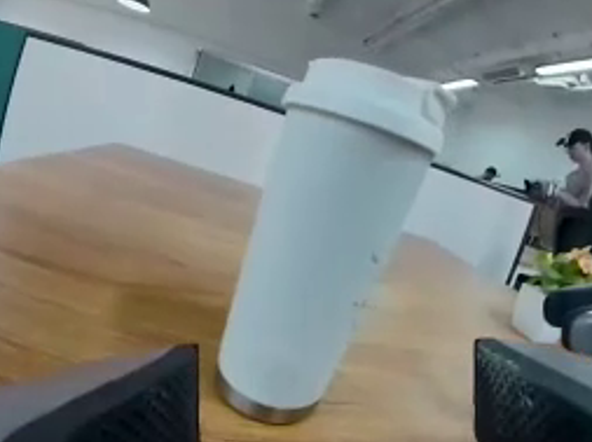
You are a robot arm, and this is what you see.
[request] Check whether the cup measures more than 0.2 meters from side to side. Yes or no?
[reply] No
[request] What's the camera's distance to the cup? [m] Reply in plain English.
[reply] About 0.170 meters.
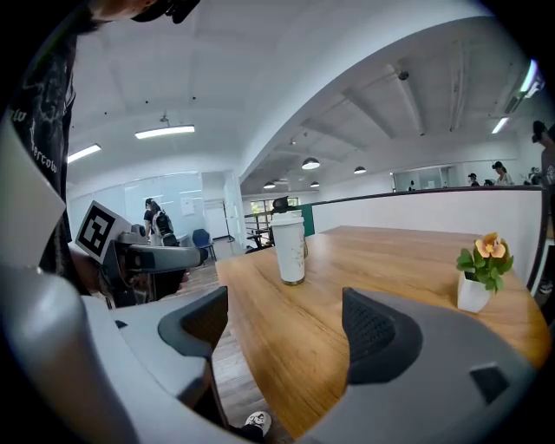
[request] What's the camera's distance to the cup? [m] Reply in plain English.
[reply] About 0.332 meters.
